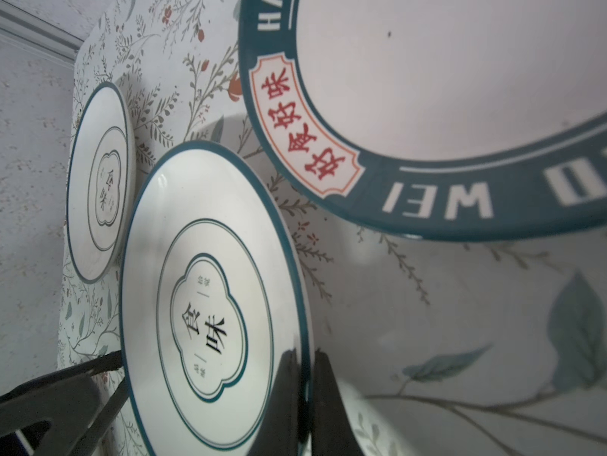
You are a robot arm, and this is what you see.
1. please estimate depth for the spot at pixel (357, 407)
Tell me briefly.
I'd estimate 4.0 inches.
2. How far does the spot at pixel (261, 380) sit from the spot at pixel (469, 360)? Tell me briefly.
Straight line: 3.7 inches.
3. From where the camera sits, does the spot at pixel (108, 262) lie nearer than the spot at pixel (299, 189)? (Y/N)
N
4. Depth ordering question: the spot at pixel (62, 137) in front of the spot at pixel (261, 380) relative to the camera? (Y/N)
N
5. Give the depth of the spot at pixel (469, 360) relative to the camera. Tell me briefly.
3.1 inches.
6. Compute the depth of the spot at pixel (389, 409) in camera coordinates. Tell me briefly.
It's 3.7 inches away.
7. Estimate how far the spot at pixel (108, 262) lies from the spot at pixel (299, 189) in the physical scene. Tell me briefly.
8.0 inches or so.
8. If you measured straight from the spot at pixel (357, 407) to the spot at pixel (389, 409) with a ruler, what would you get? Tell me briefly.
It's about 0.5 inches.
